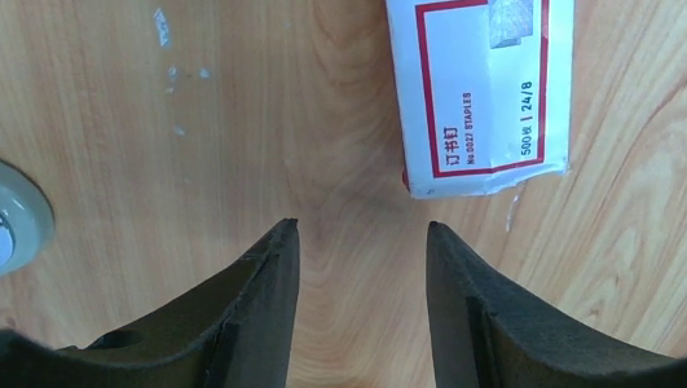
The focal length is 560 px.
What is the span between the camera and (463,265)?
0.355 feet

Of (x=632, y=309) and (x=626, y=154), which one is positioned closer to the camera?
(x=626, y=154)

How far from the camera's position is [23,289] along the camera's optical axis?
0.178m

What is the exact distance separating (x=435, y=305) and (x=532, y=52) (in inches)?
2.38

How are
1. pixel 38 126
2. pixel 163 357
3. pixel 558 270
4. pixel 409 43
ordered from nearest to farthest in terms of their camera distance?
pixel 163 357, pixel 409 43, pixel 38 126, pixel 558 270

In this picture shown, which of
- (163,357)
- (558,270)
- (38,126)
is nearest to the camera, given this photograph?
(163,357)

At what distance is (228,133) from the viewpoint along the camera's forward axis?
0.143 meters

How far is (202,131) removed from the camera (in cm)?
14.3

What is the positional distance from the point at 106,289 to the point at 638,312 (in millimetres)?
169

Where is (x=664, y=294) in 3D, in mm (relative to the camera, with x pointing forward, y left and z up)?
(173, -102, -32)

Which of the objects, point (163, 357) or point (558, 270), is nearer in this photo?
point (163, 357)

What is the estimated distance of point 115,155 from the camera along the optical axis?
0.148 m

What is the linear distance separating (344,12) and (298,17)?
11 millimetres

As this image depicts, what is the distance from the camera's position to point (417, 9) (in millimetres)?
110

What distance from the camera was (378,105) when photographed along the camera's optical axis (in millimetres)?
137

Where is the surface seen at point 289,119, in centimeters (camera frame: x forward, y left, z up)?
(14.0, 1.3, 1.9)

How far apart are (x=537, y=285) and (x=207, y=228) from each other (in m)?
0.101

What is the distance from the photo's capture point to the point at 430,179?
0.135 metres

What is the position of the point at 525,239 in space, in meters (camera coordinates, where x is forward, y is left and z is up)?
(0.161, -0.053, -0.013)

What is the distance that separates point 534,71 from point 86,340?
16.6cm

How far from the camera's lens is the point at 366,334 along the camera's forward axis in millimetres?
187

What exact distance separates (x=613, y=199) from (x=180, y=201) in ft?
0.393

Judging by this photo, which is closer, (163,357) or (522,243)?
(163,357)
